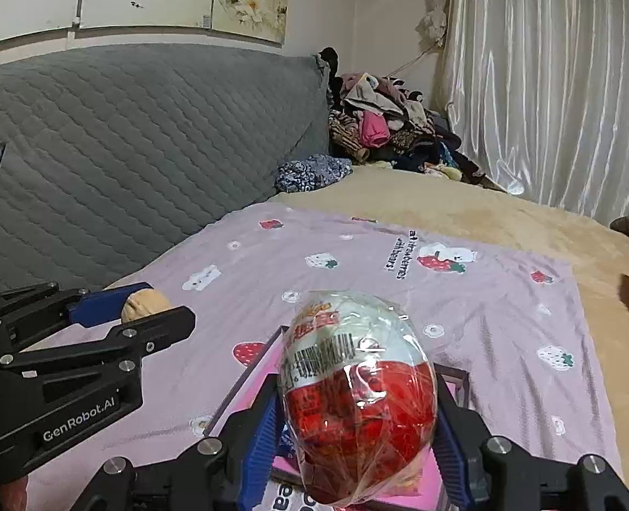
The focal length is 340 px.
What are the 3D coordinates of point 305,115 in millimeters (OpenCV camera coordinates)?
(-58, -676, 1515)

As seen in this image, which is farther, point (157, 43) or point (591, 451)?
point (157, 43)

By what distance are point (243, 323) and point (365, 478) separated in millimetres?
521

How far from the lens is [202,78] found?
947mm

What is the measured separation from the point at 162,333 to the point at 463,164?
7.324 ft

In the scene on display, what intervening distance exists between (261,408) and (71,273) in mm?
764

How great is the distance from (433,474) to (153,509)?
371mm

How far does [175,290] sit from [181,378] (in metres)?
0.25

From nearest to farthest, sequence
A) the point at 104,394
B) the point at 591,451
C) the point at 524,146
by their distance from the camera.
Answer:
the point at 104,394, the point at 591,451, the point at 524,146

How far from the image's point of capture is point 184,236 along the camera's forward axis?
952 mm

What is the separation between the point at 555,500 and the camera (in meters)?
0.05

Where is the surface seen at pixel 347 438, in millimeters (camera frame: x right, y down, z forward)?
(8, 49, 81)

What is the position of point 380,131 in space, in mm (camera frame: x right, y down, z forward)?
(333, -669, 1681)

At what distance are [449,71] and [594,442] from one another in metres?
2.51

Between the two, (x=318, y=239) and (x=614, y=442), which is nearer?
(x=614, y=442)

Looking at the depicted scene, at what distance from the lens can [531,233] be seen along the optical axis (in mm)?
978

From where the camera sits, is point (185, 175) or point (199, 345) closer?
point (199, 345)

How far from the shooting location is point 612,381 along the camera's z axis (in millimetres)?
396

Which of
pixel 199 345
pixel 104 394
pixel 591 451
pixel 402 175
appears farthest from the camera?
pixel 402 175

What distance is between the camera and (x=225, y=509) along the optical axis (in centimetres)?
6.0

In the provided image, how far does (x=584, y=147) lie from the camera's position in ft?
6.00

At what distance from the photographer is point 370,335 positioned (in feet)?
0.32

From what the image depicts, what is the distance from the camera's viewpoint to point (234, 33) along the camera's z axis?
1246 mm
